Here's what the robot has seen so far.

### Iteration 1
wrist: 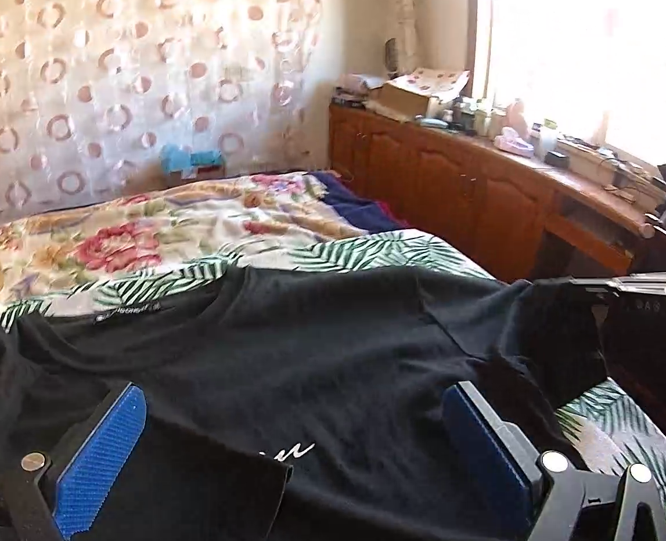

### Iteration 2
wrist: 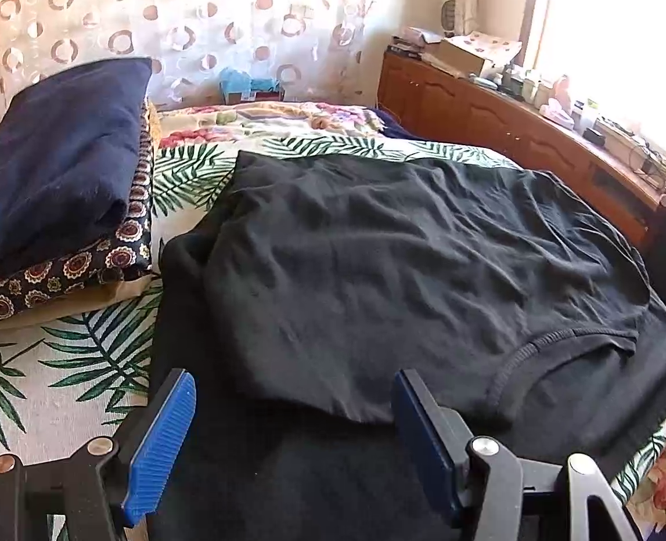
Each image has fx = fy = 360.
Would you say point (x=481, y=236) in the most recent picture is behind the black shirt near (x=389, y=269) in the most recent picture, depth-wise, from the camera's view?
Yes.

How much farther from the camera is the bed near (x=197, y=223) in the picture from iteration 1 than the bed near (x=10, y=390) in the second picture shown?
0.87 metres.

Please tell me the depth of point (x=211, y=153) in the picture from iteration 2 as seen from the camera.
0.35 metres.

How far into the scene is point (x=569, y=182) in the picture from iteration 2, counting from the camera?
1.21 metres.

